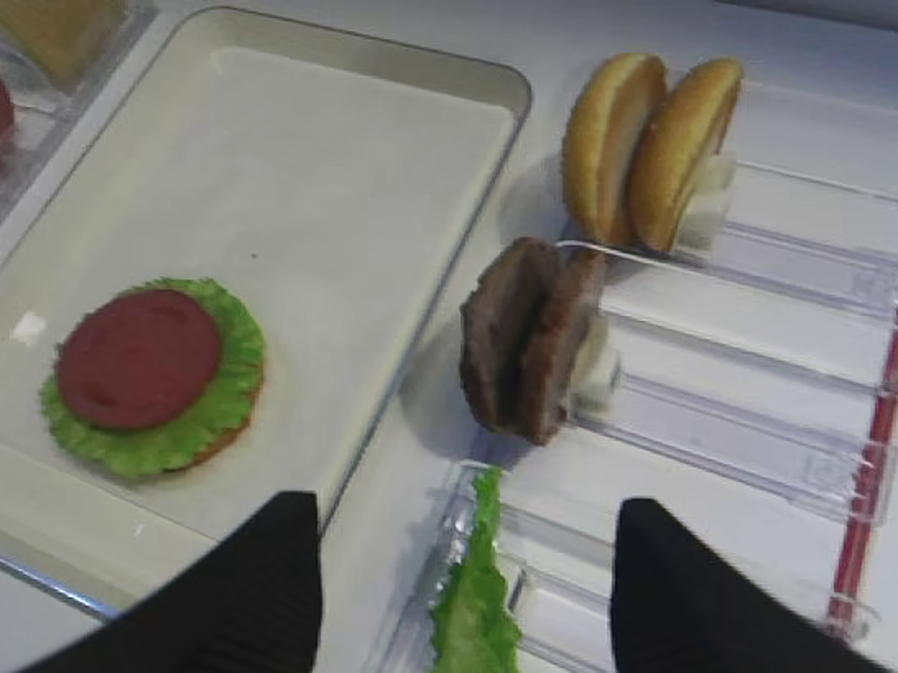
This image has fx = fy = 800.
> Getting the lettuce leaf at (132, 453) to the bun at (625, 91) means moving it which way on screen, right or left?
Right.
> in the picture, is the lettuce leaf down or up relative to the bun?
Down.
